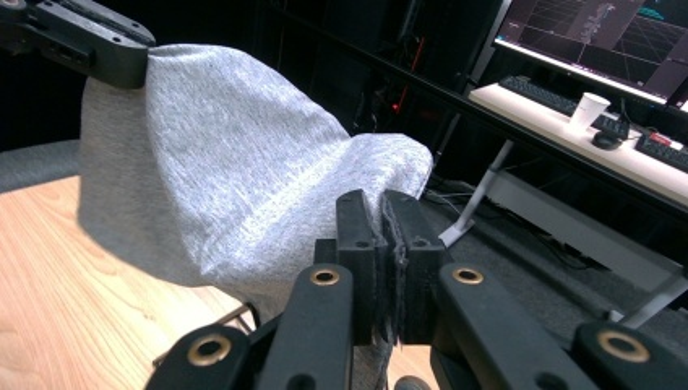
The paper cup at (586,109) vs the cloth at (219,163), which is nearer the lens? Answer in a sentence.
In the comparison between the paper cup at (586,109) and the cloth at (219,163), the closer to the camera is the cloth.
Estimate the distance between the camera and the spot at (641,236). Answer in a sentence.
The distance between the lens and the spot at (641,236) is 159.5cm.
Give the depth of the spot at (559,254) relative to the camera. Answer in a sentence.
The spot at (559,254) has a depth from the camera of 176.7cm.
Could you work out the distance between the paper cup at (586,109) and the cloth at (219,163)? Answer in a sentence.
The 3D distance between the paper cup at (586,109) and the cloth at (219,163) comes to 116.9cm.
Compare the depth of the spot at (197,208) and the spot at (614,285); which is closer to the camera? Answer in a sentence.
Of the spot at (197,208) and the spot at (614,285), the lower depth value goes to the spot at (197,208).
